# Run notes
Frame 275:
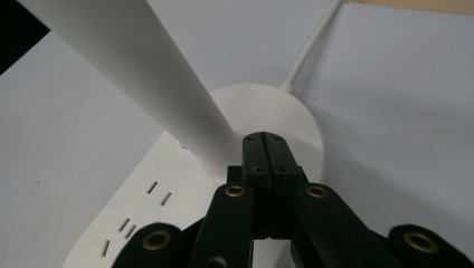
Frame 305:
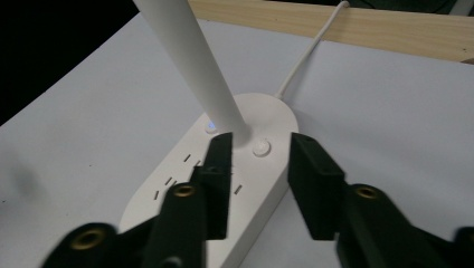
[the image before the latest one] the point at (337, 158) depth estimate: 0.141 m.
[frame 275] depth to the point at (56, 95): 0.278 m.
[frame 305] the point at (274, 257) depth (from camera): 0.170 m.
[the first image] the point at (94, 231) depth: 0.135 m.
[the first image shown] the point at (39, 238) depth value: 0.186 m.
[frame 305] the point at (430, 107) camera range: 0.193 m.
